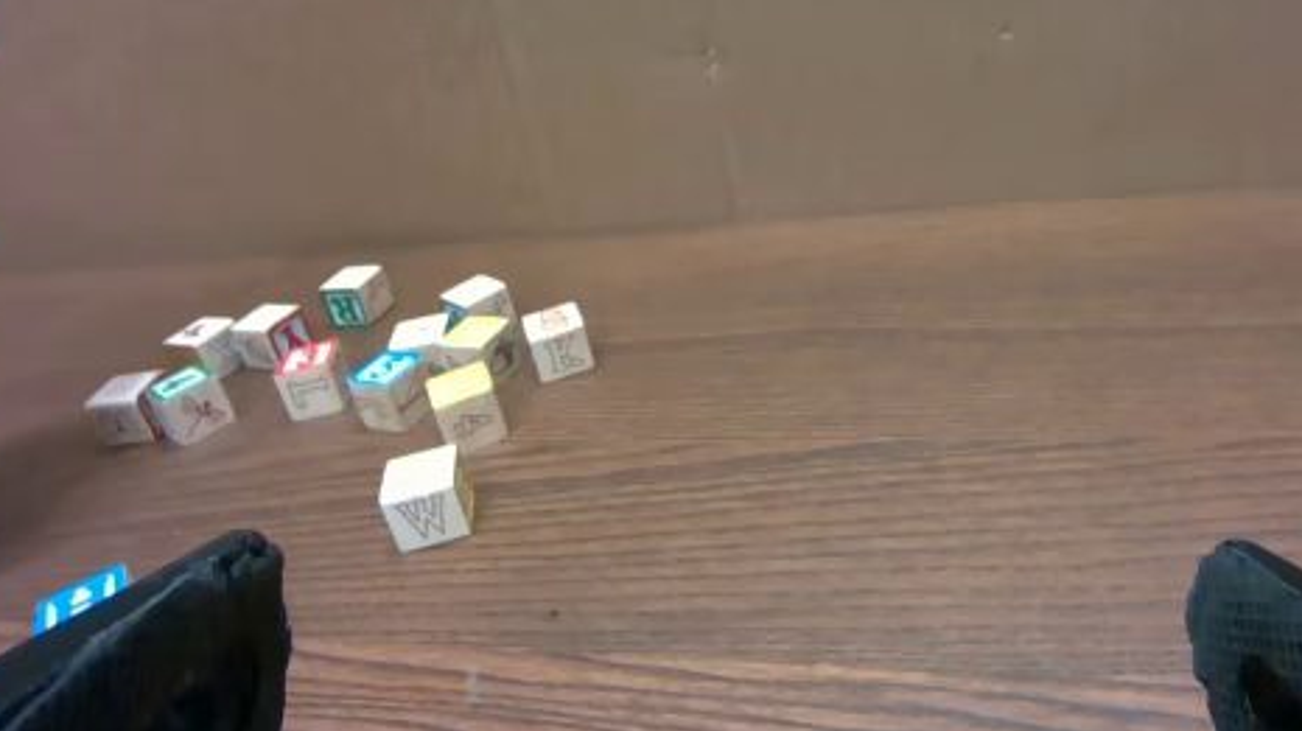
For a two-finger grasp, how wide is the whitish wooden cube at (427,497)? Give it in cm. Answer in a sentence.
The estimated width of the whitish wooden cube at (427,497) is 3.4 cm.
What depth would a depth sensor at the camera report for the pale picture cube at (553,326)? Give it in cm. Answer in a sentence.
The image puts the pale picture cube at (553,326) at a depth of 49.4 cm.
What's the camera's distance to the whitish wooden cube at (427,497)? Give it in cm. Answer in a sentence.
In this image, the depth of the whitish wooden cube at (427,497) is roughly 37.9 cm.
